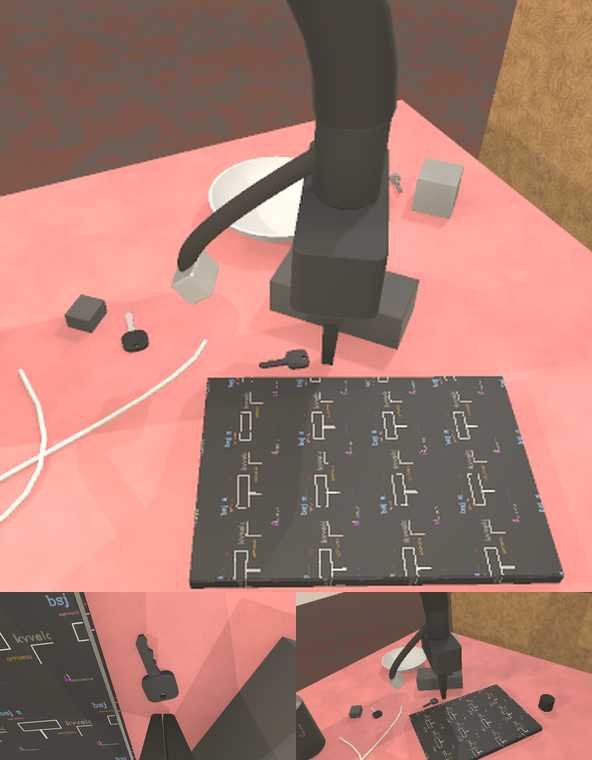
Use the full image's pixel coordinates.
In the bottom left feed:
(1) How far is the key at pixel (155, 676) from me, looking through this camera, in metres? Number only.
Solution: 0.097
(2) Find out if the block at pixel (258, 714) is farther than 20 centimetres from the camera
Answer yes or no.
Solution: no
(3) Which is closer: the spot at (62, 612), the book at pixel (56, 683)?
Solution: spot at (62, 612)
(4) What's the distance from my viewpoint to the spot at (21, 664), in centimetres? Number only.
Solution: 8.3
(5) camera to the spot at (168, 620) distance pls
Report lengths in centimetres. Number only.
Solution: 8.2
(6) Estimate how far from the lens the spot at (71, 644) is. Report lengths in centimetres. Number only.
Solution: 7.7
